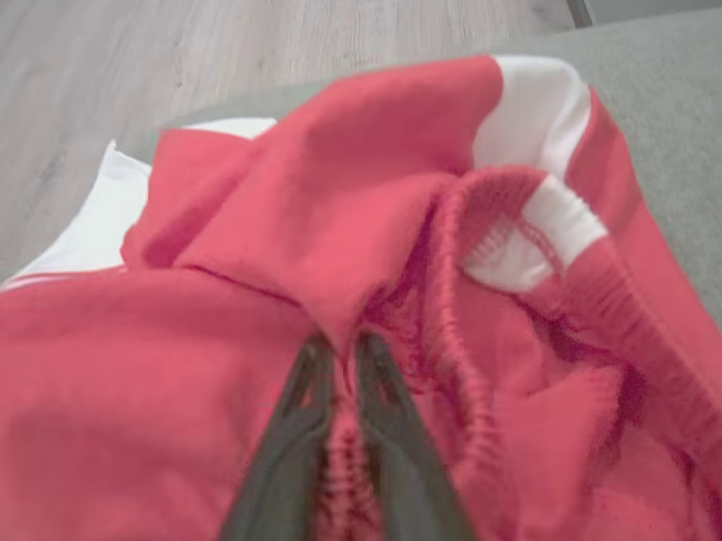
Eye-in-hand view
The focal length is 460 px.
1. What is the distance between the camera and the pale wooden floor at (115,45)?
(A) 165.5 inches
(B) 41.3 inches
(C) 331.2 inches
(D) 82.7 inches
B
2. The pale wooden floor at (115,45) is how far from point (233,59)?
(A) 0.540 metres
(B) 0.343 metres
B
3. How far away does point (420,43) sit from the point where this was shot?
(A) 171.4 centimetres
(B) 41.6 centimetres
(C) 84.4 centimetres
C
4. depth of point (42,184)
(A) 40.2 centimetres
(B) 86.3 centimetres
B
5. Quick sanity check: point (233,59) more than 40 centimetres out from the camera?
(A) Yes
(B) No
A
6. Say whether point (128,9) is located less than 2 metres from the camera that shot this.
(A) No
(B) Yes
B
